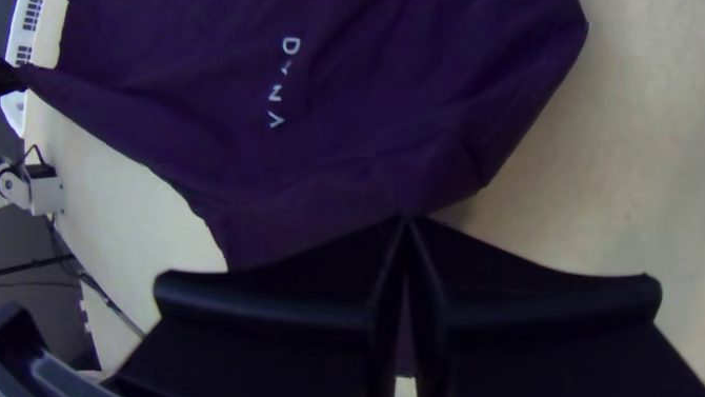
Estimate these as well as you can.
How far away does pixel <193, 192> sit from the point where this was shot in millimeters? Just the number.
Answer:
240
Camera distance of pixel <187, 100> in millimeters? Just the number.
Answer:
241
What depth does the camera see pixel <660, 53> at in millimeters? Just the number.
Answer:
128
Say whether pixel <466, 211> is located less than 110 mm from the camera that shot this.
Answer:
No
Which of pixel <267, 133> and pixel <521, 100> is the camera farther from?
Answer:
pixel <267, 133>
